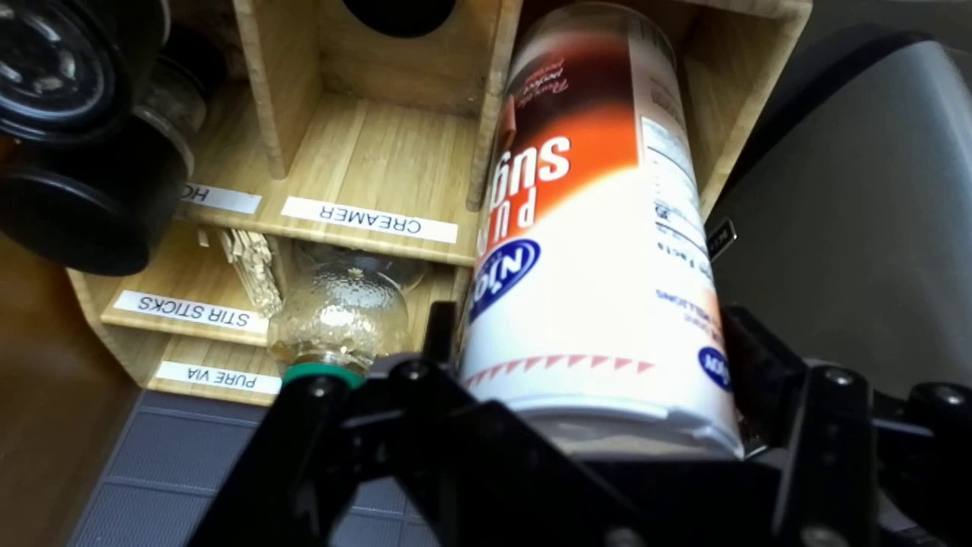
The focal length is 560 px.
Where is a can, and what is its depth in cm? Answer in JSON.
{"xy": [595, 352], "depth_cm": 12.8}
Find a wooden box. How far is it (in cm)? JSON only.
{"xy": [342, 143], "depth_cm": 29.7}
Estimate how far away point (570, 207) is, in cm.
16.1
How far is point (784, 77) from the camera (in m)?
0.296
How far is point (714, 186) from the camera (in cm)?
23.0
